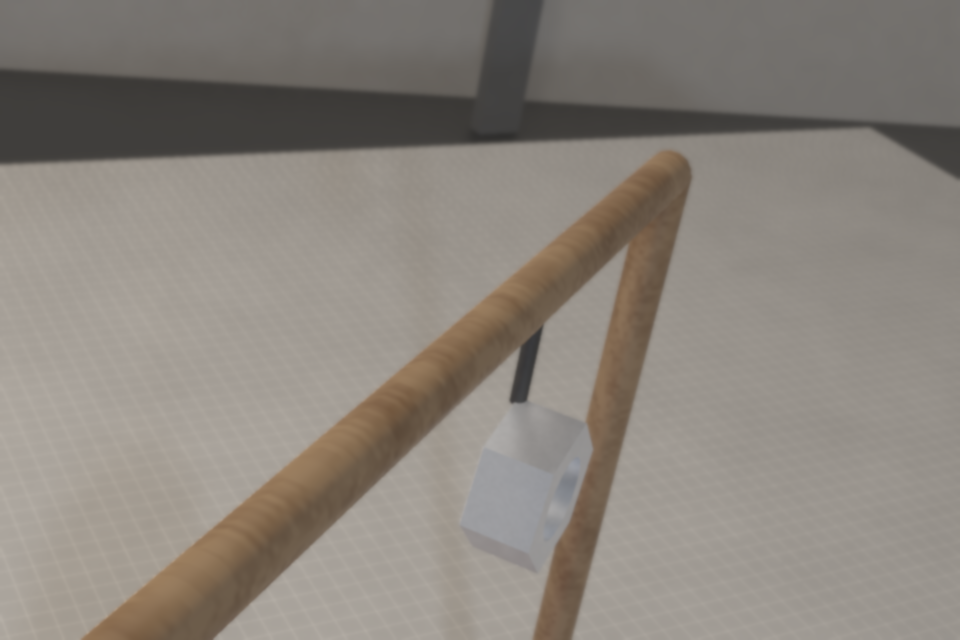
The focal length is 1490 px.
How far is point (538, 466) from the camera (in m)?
0.255
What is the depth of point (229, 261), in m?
0.733
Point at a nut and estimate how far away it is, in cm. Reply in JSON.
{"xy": [526, 484], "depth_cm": 25.5}
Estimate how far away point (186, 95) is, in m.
2.941
